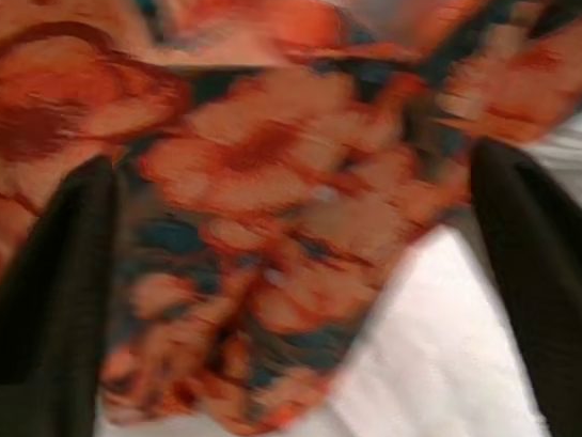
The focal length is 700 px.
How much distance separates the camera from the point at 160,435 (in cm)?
64.3

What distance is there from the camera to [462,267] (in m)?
0.858

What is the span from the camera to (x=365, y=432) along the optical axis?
0.701 metres

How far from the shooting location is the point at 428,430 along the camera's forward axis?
28.50 inches

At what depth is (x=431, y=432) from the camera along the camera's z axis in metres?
0.724

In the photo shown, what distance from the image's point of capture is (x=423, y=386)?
75.1 centimetres

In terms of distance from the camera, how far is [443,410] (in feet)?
2.439
